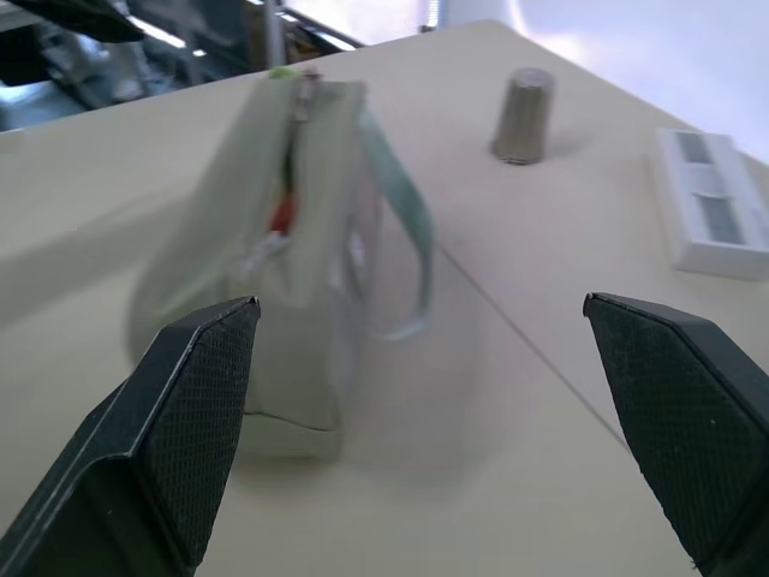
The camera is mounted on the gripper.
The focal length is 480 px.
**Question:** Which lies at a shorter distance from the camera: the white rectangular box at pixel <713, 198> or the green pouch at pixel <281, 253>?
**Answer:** The closer one is the green pouch.

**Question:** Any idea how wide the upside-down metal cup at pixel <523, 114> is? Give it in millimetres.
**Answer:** Best guess: 48 millimetres.

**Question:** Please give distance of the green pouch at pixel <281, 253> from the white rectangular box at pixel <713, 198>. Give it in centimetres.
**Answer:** They're about 40.8 centimetres apart.

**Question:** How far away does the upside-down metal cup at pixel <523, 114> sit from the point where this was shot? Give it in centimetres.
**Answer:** The camera is 48.7 centimetres from the upside-down metal cup at pixel <523, 114>.

